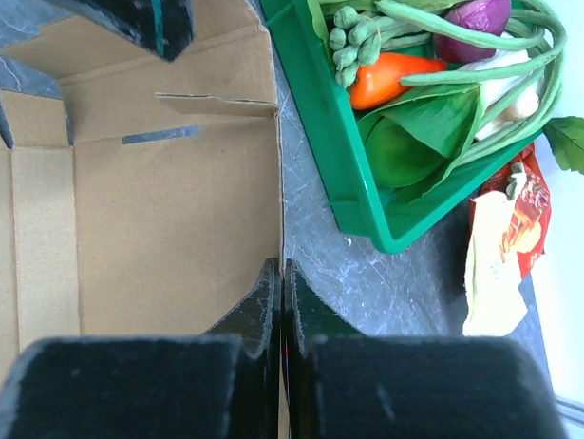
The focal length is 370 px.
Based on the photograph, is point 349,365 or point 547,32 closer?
point 349,365

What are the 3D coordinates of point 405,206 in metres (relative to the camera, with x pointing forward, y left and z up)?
(0.349, -0.107, 0.012)

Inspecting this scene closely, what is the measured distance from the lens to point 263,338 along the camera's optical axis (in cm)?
7.5

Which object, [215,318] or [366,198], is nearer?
[215,318]

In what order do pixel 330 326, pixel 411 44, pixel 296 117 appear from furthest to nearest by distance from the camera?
pixel 411 44 > pixel 296 117 > pixel 330 326

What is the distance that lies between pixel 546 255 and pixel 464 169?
0.322 metres

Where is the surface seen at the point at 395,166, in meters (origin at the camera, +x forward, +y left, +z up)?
(0.347, -0.096, 0.049)

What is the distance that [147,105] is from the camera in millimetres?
176

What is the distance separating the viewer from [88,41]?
0.168m

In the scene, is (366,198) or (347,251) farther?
(347,251)

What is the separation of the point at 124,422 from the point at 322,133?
0.280 meters

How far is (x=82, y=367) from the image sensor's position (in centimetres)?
3.2

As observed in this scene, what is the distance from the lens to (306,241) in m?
0.317

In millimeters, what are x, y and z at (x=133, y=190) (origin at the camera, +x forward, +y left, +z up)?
(186, 80, 15)

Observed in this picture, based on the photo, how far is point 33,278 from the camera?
0.638ft

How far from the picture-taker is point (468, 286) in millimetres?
386

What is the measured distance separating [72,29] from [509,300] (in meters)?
0.472

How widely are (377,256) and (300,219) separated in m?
0.104

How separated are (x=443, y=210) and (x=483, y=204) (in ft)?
0.206

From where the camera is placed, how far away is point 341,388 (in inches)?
1.24

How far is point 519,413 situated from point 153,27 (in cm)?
11.3

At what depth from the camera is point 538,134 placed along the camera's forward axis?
0.459 metres

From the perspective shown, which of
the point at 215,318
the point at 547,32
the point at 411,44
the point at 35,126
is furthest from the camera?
the point at 547,32
